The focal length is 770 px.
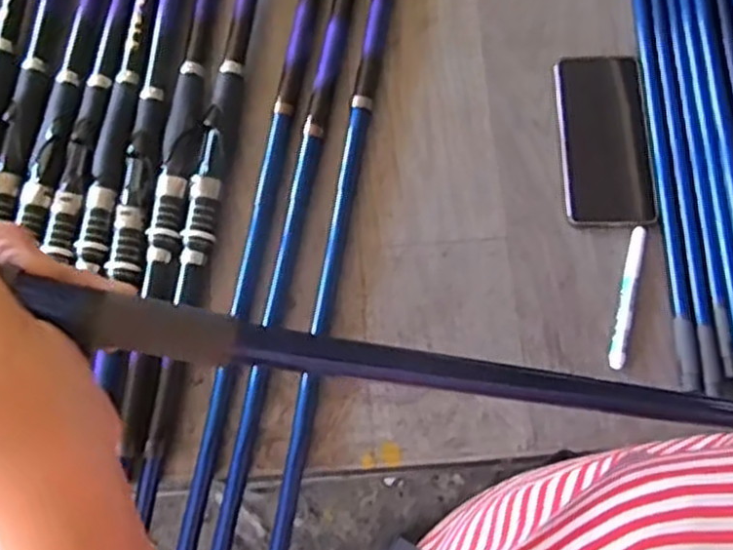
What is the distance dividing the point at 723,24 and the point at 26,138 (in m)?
0.63

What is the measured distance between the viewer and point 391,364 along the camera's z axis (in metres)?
0.28

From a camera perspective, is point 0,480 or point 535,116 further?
point 535,116

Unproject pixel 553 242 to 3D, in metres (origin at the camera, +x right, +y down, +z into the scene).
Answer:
(0.157, -0.027, 0.641)

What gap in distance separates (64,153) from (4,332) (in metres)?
0.48

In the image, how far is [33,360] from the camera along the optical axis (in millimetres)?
230

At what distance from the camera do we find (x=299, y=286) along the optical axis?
64.2 centimetres

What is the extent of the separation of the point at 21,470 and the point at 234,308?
0.40 metres

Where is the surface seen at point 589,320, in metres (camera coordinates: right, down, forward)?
(0.181, 0.037, 0.620)

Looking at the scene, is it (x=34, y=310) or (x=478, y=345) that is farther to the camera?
(x=478, y=345)

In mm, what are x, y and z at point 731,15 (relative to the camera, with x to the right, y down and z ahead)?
(330, -235, 682)

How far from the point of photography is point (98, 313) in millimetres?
247

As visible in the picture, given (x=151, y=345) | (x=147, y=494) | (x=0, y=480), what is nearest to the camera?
(x=0, y=480)

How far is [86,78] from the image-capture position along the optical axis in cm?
68.6

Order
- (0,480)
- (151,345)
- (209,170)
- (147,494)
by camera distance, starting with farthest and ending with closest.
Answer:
(209,170) → (147,494) → (151,345) → (0,480)

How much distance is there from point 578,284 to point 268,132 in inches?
11.53

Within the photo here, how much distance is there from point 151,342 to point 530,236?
447 millimetres

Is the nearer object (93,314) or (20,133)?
(93,314)

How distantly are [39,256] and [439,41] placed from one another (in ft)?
1.73

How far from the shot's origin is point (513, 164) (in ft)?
2.18

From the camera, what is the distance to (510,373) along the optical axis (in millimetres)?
309

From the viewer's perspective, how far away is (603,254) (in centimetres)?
63.4

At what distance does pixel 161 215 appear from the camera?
0.64m
